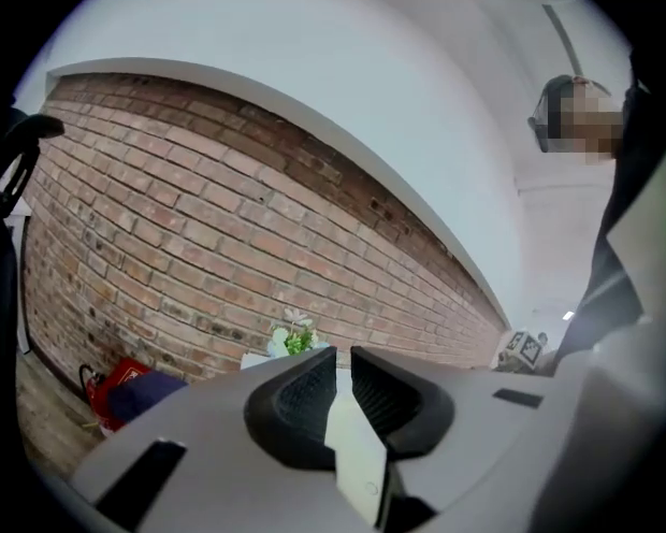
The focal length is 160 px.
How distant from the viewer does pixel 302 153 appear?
46.3 centimetres

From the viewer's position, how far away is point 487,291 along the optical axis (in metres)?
0.950

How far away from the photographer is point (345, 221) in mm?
545

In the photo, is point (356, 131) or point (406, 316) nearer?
point (356, 131)

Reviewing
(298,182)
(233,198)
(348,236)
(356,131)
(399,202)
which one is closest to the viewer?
(356,131)

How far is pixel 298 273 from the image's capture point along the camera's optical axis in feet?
1.649

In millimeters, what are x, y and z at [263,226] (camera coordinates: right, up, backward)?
(-203, 119, -451)

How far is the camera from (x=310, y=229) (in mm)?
504

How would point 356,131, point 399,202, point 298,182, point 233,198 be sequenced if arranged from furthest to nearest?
1. point 399,202
2. point 298,182
3. point 233,198
4. point 356,131

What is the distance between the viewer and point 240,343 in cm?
45.0

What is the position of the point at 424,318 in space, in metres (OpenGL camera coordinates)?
(0.491, -0.279, -0.774)

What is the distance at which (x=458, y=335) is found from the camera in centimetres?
98.8

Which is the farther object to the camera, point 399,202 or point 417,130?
point 399,202

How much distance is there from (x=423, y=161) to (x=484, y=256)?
70.2 centimetres

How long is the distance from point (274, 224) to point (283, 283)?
0.593 ft

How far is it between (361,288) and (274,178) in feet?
1.555

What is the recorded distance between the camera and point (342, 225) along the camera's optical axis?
1.777 feet

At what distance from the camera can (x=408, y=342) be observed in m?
0.746

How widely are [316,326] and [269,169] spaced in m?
0.532

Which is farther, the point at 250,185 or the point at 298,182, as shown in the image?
the point at 298,182

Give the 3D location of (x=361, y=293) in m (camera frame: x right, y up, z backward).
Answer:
(0.107, -0.104, -0.600)

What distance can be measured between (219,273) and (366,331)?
1.865 ft

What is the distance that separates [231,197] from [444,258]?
98.8 cm
